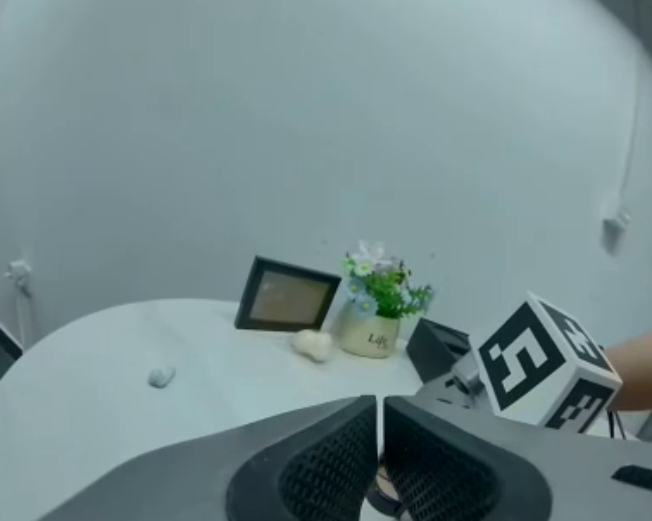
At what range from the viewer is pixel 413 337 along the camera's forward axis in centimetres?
51.4

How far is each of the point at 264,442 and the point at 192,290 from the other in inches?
25.14

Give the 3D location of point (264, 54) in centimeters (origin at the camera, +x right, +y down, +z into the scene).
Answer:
(-16.4, -49.5, 54.6)

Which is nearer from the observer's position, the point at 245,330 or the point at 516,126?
the point at 245,330

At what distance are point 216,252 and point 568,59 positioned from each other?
114.2 cm

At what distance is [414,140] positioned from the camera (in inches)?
21.46

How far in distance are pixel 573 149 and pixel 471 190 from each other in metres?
0.37

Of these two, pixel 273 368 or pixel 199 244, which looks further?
pixel 199 244

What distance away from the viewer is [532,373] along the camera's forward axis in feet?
0.36

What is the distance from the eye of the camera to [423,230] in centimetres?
56.8

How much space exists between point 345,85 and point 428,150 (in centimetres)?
24.5

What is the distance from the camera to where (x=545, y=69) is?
48.1 cm

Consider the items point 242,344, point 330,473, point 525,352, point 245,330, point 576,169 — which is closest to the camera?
point 330,473

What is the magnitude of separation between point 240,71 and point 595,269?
1130mm

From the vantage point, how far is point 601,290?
54.2 centimetres

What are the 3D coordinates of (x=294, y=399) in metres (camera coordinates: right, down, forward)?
(-0.040, 0.155, 0.275)

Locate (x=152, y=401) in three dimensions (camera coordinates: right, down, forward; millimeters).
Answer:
(-156, 120, 198)

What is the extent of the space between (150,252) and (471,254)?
0.80 m

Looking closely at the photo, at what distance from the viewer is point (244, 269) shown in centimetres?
60.8

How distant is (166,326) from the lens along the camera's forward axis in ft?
1.02

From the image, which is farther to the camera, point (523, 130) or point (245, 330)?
point (523, 130)

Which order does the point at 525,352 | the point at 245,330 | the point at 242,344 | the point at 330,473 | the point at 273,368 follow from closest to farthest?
the point at 330,473, the point at 525,352, the point at 273,368, the point at 242,344, the point at 245,330

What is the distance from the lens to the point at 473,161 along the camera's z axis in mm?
539
